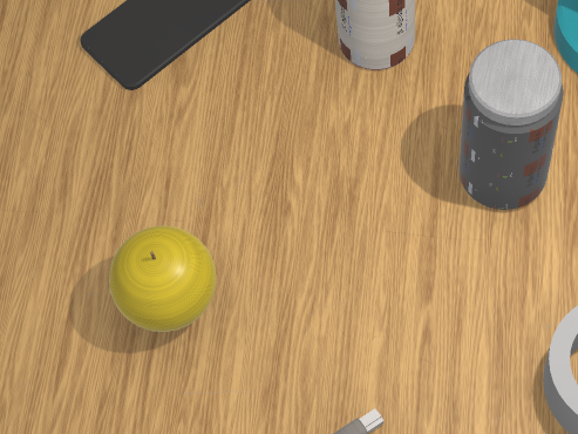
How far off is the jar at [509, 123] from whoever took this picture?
93.2 cm

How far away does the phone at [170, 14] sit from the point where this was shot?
115.6 cm

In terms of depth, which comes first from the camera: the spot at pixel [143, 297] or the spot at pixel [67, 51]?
the spot at pixel [143, 297]

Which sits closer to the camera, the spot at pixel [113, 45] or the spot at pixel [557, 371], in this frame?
the spot at pixel [557, 371]

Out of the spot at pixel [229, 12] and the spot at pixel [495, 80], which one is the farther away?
the spot at pixel [229, 12]

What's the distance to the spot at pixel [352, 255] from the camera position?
104.8 cm

